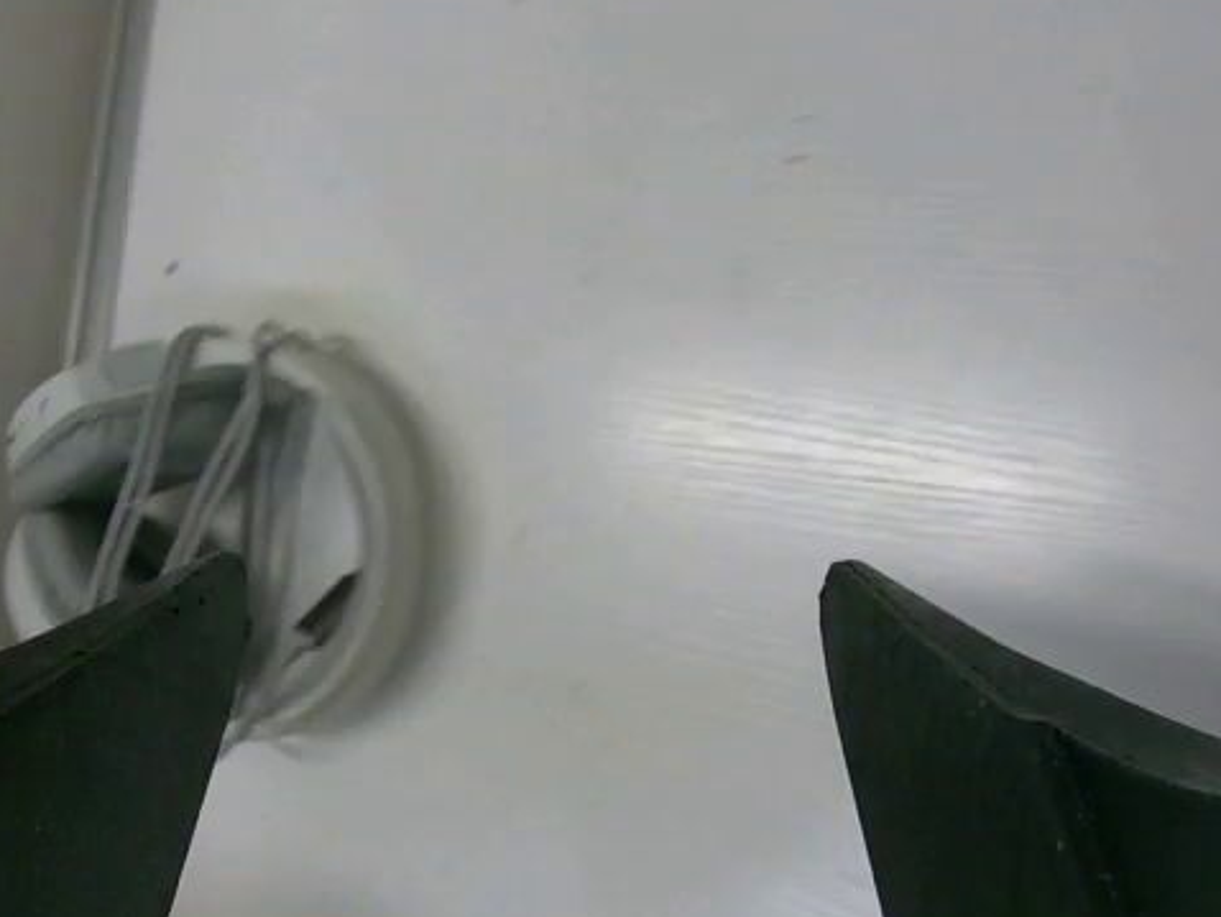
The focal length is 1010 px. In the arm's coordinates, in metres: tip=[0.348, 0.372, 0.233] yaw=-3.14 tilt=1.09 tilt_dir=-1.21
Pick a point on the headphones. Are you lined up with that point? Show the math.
Headphones: pixel (208, 409)
Where the gripper would land if it went straight down: (916, 573)
Offset right in the picture ≈ -0.283 m
Offset up in the picture ≈ 0.066 m
Picture right, in the arm's axes = (cos(yaw), sin(yaw)) = (cos(-3.14), sin(-3.14)) = (-1.000, -0.002)
Picture up, in the arm's axes = (-sin(yaw), cos(yaw)) = (0.002, -1.000)
Move = offset right × picture right + offset up × picture up = -0.283 × (-1.000, -0.002) + 0.066 × (0.002, -1.000) = (0.283, -0.065) m
Target = tip + move = (0.348, 0.372) + (0.283, -0.065) = (0.631, 0.307) m
Length of the move = √(0.283² + (-0.065)²) = 0.290 m
Lined up (within 0.02 m)? 0.290 ≥ 0.02, so no
